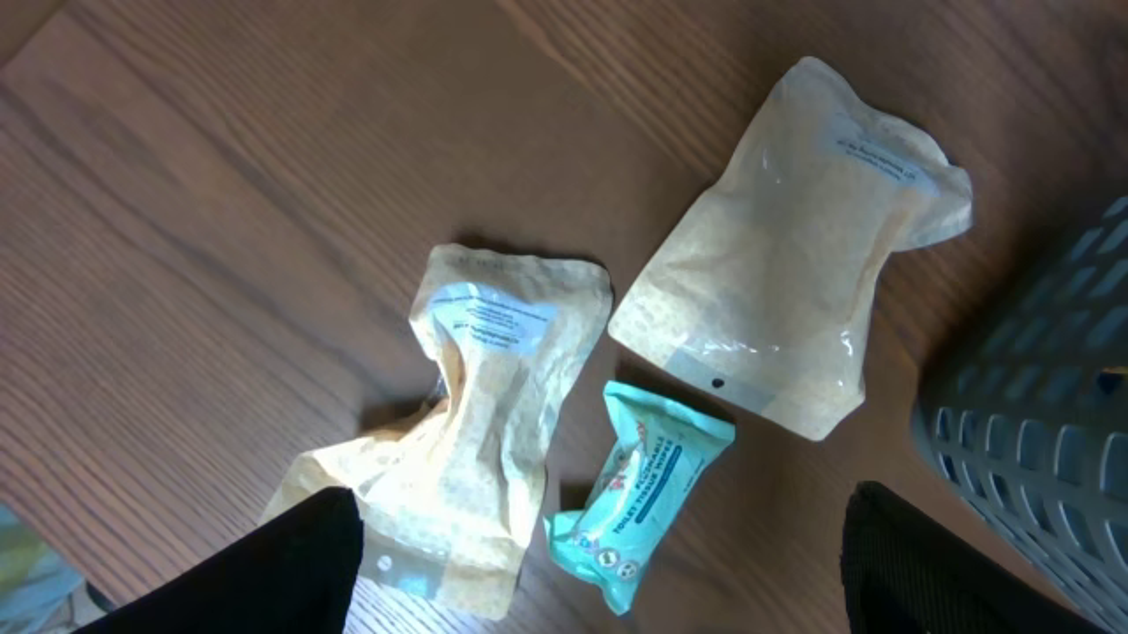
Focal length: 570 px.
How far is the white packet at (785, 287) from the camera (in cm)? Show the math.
True span: about 20.6 cm
Edge pixels: (714, 391), (901, 120)
Span in the image = sqrt((901 - 714)^2 + (391 - 120)^2) = 329 px
Depth = focal length * true span / span in the image = 570 * 20.6 / 329 = 35.7 cm
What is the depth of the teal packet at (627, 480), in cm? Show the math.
True span: about 11.9 cm
Edge pixels: (570, 573), (676, 402)
Span in the image = sqrt((676 - 570)^2 + (573 - 402)^2) = 201 px
Depth = focal length * true span / span in the image = 570 * 11.9 / 201 = 33.7 cm
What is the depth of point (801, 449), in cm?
36.9
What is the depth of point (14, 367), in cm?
36.5
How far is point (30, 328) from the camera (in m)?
0.366
